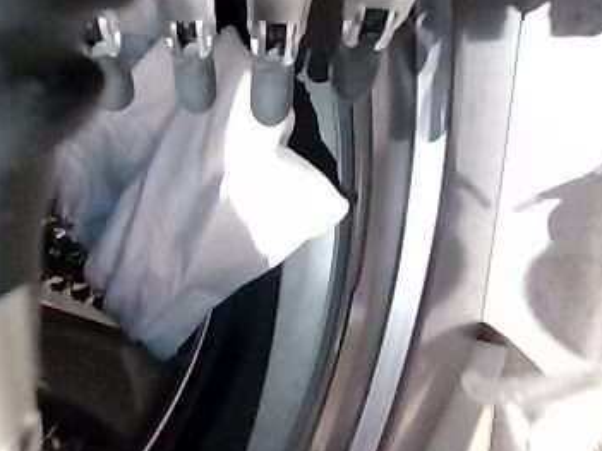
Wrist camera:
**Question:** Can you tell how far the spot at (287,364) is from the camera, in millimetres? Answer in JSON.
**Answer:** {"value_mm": 288}

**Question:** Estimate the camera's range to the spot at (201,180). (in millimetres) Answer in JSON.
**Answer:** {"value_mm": 244}

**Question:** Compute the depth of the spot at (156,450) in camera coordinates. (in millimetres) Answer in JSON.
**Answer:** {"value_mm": 310}

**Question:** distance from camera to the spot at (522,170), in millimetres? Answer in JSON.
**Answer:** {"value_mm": 497}

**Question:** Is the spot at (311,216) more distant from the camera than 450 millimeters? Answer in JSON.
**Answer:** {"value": false}

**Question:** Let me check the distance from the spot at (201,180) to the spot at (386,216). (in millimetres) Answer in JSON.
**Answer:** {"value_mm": 132}

